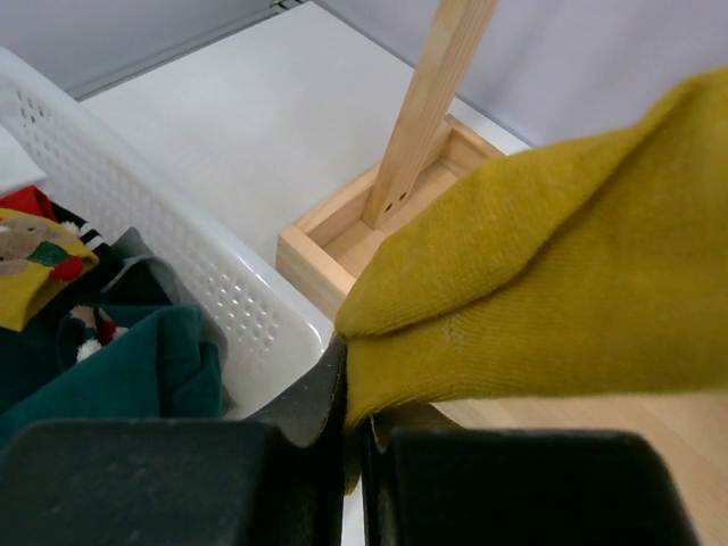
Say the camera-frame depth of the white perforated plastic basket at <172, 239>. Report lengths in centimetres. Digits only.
28.3
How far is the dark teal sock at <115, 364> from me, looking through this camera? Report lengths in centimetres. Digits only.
19.3
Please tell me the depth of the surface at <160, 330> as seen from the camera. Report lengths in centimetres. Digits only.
19.6
